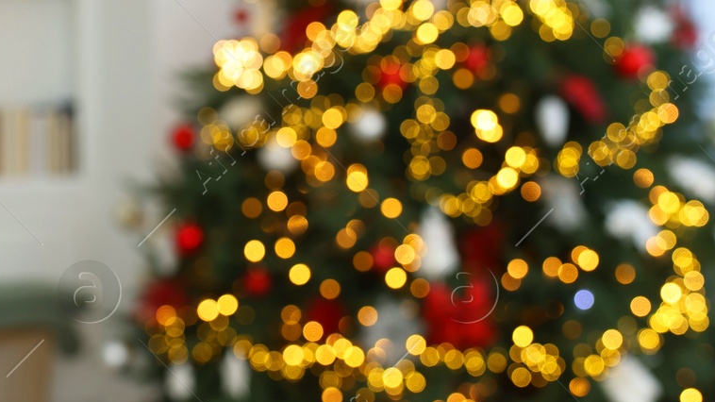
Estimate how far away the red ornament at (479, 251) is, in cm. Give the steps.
Opposite edges: (493, 221), (493, 274)
Physical span ≈ 12.3 cm
Span in pixels = 274 - 221 = 53 px
Focal length ≈ 1330 px
Distance from the camera = focal length × physical span / span in pixels = 1330 × 12.3 / 53 = 308.7 cm
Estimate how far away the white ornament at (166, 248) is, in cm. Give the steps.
Opposite edges: (161, 224), (167, 273)
Physical span ≈ 12.1 cm
Span in pixels = √((167 - 161)² + (273 - 224)²) = 49 px
Distance from the camera = focal length × physical span / span in pixels = 1330 × 12.1 / 49 = 328.4 cm
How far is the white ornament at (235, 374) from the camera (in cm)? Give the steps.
Opposite edges: (236, 351), (233, 399)
Physical span ≈ 10.8 cm
Span in pixels = √((236 - 233)² + (399 - 351)²) = 48 px
Distance from the camera = focal length × physical span / span in pixels = 1330 × 10.8 / 48 = 299.3 cm
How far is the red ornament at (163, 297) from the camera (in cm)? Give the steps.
Opposite edges: (137, 313), (185, 291)
Physical span ≈ 12.8 cm
Span in pixels = √((185 - 137)² + (313 - 291)²) = 53 px
Distance from the camera = focal length × physical span / span in pixels = 1330 × 12.8 / 53 = 321.2 cm
